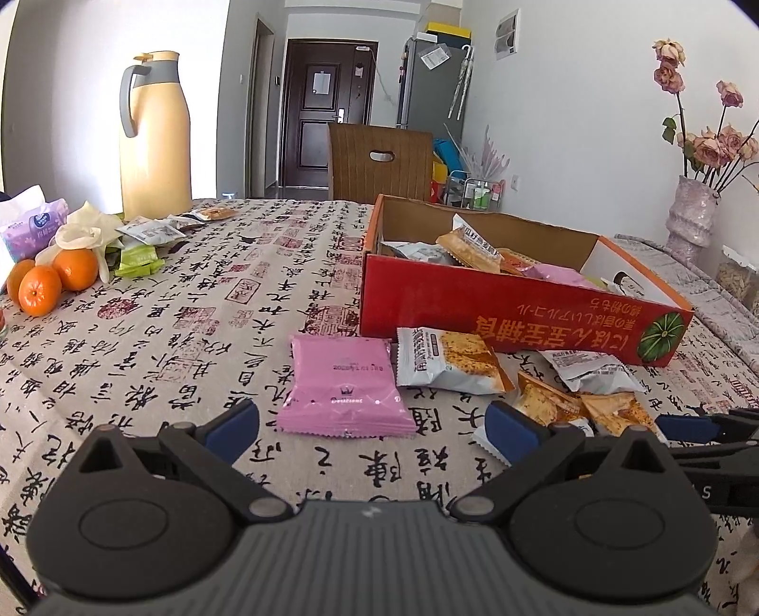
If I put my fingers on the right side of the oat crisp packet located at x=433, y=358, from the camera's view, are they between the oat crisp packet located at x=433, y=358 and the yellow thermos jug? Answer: No.
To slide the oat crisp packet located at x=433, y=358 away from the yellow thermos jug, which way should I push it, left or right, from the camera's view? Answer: Right.
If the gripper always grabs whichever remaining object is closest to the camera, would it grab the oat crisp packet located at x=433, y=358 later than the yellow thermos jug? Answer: No.
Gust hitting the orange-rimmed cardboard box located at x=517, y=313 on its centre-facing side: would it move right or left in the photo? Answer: Right.
